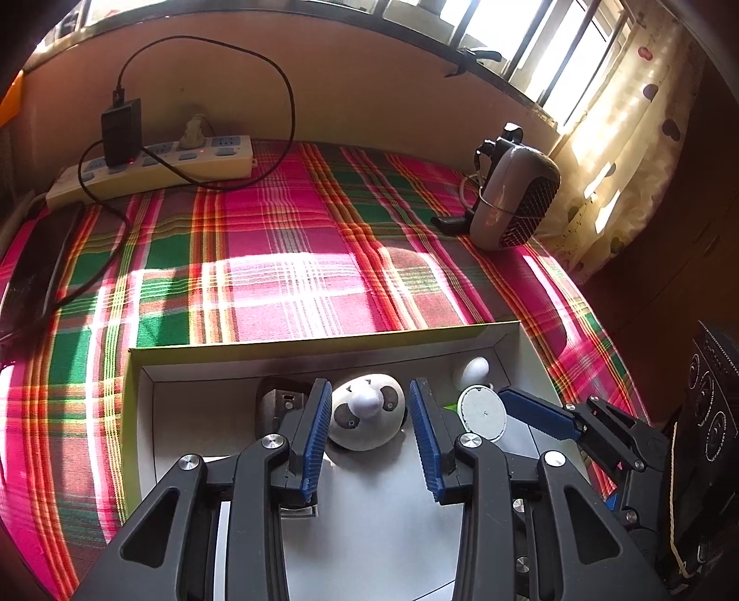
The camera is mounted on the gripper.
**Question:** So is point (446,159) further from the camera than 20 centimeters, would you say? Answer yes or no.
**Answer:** Yes.

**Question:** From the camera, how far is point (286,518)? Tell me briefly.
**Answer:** Along the camera's viewing axis, point (286,518) is 10.4 centimeters out.

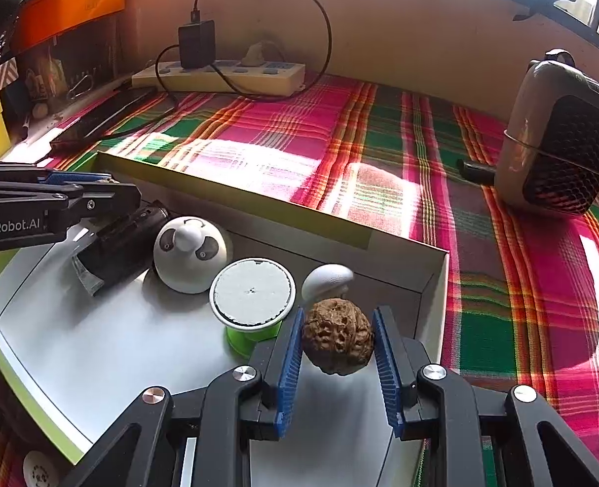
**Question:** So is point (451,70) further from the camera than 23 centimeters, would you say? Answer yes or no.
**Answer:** Yes.

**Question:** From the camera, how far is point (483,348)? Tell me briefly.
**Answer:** Along the camera's viewing axis, point (483,348) is 13.2 centimeters out.

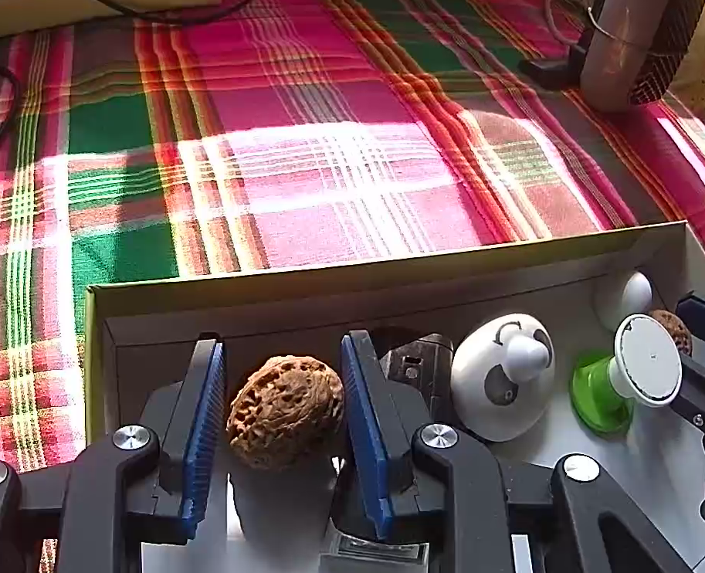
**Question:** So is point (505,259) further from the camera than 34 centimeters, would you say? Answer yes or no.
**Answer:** No.

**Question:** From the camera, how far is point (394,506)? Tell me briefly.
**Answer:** Along the camera's viewing axis, point (394,506) is 7.1 centimeters out.

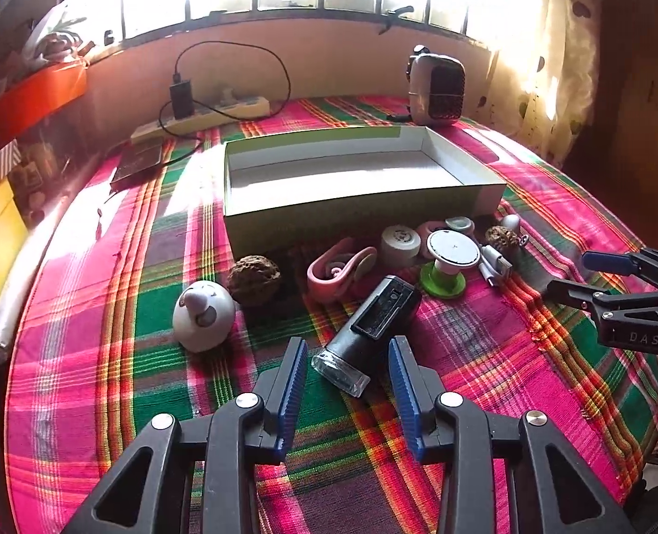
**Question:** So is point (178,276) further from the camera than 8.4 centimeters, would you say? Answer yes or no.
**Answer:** Yes.

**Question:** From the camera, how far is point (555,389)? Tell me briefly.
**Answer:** Along the camera's viewing axis, point (555,389) is 12.2 centimeters out.

